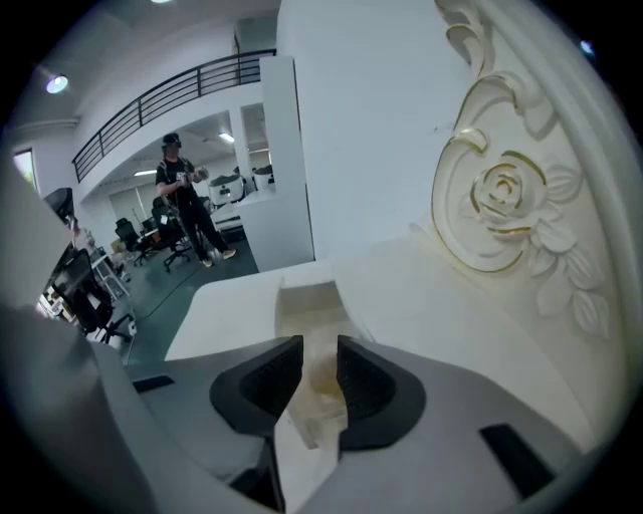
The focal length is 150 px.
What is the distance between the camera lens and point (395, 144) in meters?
0.20

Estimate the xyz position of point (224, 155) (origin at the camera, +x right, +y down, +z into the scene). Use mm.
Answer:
(-3004, -3165, 3606)

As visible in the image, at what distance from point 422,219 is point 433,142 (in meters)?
0.10

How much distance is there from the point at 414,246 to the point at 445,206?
0.244 ft

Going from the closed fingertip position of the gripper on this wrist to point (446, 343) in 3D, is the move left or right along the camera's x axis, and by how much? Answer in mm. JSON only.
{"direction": "right", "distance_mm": 117}

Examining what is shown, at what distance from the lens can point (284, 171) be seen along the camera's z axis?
3.595 ft

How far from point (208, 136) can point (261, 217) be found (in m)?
3.91

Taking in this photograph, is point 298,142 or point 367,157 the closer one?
point 367,157

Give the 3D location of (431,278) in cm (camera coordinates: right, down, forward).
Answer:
(12.6, 2.4, 15.2)

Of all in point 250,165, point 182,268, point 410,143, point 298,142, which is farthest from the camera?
point 250,165

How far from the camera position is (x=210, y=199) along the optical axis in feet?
6.75

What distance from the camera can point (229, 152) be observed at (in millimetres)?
3605

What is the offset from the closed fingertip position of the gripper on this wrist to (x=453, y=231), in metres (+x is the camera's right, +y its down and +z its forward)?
(0.151, -0.083, 0.028)

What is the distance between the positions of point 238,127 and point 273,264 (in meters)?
2.81

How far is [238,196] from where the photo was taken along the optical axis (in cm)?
220.2

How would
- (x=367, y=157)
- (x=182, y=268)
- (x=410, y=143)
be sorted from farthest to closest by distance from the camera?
(x=182, y=268) → (x=367, y=157) → (x=410, y=143)

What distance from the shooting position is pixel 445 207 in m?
0.14

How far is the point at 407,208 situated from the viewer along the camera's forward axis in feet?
0.73

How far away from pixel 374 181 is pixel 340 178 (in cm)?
21.3

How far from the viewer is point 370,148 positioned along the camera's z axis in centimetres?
27.2

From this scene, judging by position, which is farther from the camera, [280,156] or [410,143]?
[280,156]

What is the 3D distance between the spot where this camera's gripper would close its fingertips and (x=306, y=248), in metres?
1.44

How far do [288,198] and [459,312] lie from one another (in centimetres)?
131.6

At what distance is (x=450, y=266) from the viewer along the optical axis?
0.15 meters

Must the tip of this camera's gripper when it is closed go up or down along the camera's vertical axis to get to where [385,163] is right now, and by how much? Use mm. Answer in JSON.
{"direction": "up", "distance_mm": 231}

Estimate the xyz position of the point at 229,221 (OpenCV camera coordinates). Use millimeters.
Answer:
(-829, -329, 1201)

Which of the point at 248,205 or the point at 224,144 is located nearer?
the point at 248,205
